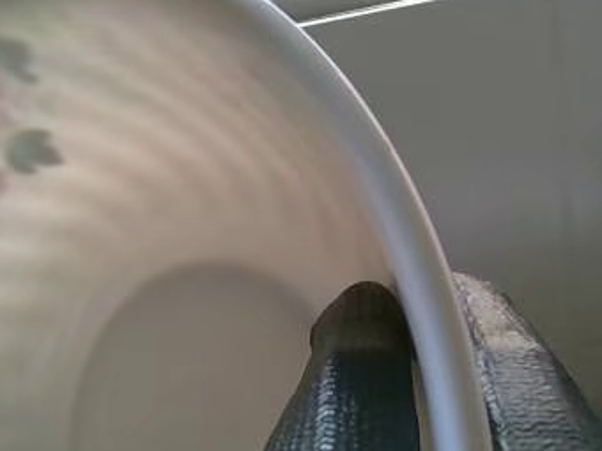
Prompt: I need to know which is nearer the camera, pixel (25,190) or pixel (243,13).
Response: Pixel (243,13).

